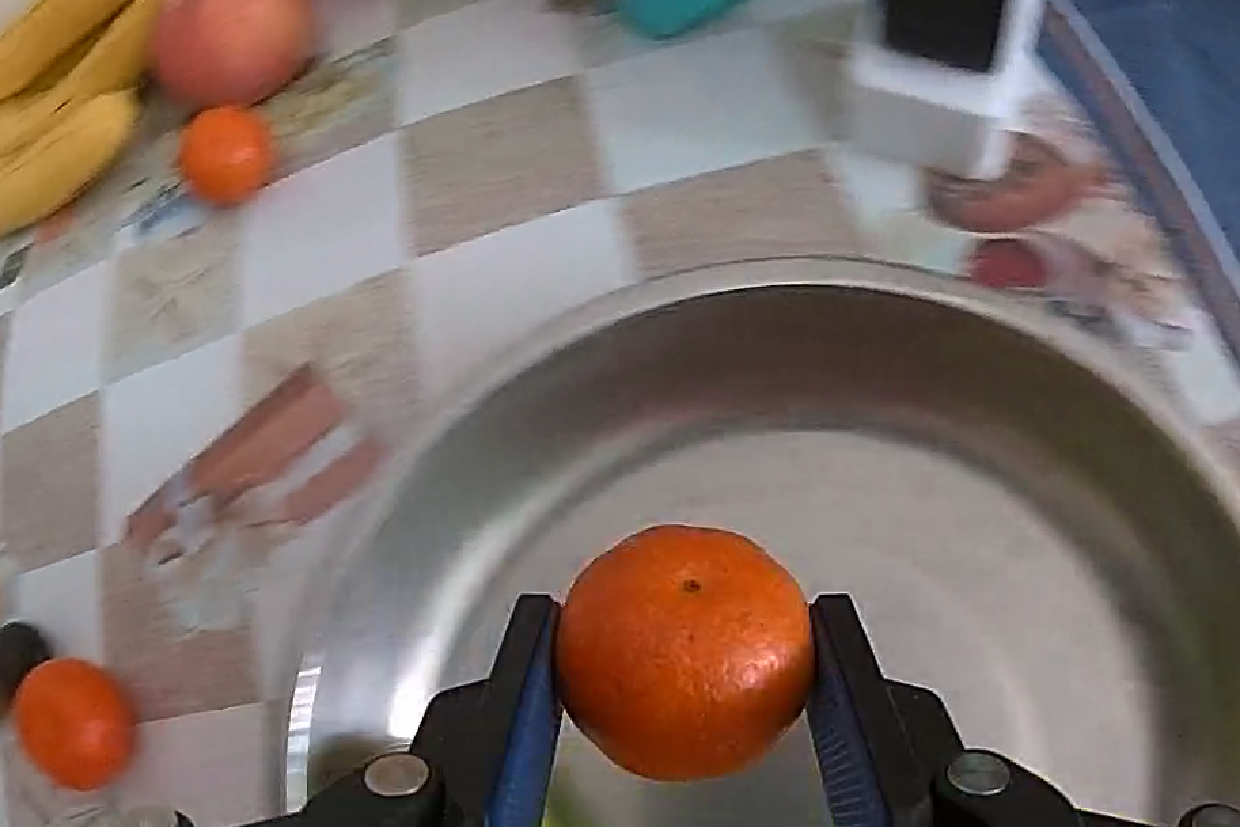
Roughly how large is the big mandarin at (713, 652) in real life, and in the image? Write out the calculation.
Physical span ≈ 3.3 cm
Edge pixels: (556, 652), (812, 652)
Span in the image = 812 - 556 = 256 px
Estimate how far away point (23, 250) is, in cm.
29.5
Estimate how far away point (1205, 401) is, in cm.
19.2
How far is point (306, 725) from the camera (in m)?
0.167
